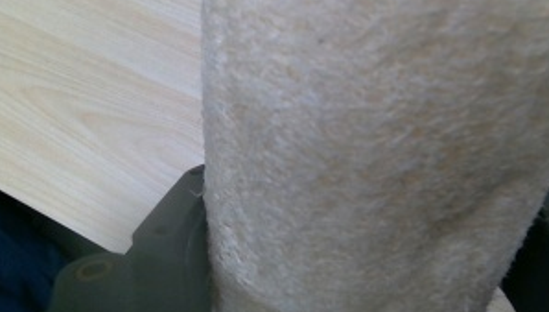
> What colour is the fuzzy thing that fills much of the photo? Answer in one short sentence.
It is a greyish beige.
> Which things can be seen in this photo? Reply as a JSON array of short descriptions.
["fuzzy beige fabric-like object", "pale wood-grain surface", "dark grey gripper part", "dark blue material in the corner"]
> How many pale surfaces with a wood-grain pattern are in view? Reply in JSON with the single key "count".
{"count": 1}
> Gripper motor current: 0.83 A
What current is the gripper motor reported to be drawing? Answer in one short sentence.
The gripper motor current is 0.83 A.
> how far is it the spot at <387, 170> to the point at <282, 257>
23 millimeters
